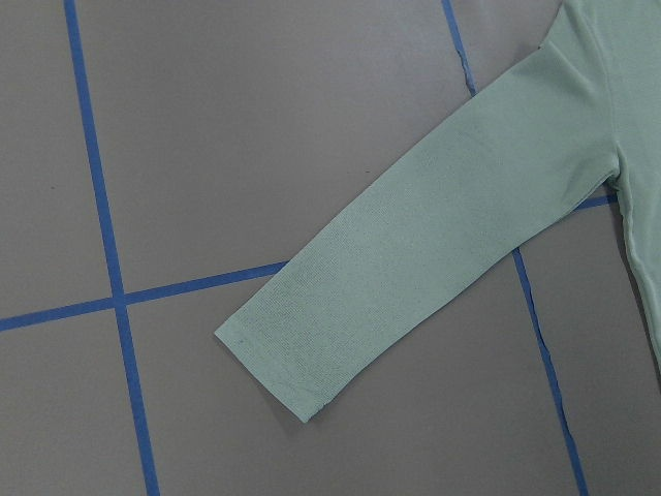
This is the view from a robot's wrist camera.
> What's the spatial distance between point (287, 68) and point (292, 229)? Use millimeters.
It comes to 171 mm.
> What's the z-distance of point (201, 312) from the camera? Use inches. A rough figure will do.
I'd estimate 17 in.
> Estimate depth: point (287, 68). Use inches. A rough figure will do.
It's roughly 20 in from the lens.
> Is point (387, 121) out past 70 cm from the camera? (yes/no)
no
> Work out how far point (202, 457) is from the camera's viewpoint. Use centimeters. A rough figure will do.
Somewhere near 42 cm.
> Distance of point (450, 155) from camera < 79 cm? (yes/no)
yes
